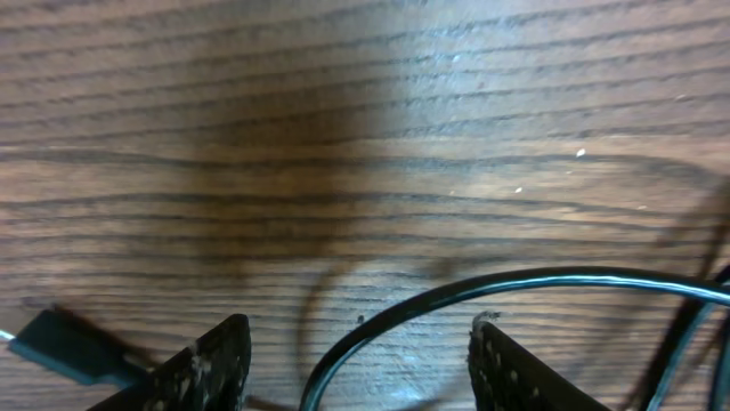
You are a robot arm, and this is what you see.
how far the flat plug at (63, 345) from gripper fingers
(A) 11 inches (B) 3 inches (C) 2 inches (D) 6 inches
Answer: B
